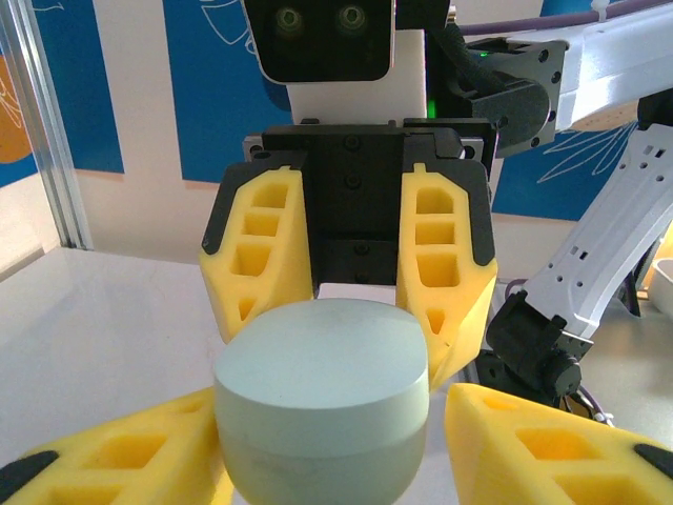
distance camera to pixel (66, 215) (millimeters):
776
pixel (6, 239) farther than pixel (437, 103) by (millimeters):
455
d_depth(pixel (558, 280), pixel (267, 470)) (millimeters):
333
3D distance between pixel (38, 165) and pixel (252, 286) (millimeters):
812
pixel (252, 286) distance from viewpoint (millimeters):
109
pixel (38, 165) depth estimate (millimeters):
723
